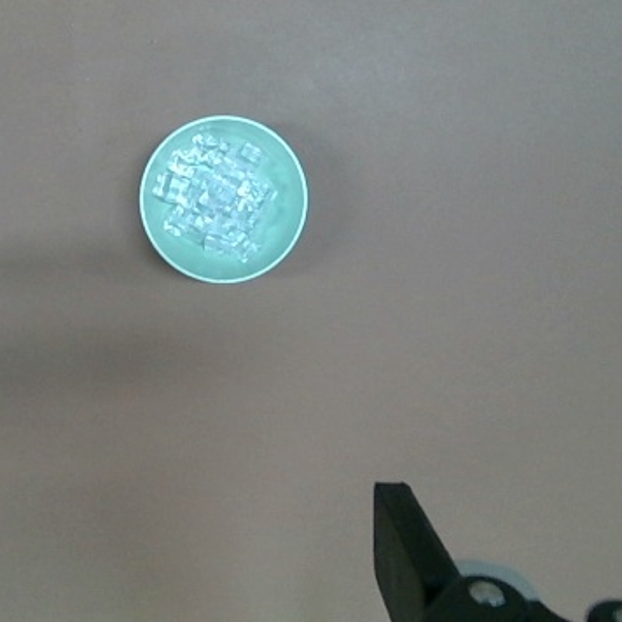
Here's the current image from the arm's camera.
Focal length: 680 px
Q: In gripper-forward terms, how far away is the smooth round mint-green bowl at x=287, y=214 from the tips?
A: Approximately 0.407 m.
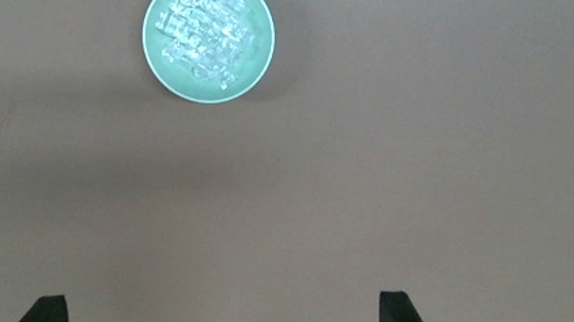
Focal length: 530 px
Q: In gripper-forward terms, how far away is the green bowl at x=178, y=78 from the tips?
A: Approximately 0.409 m.
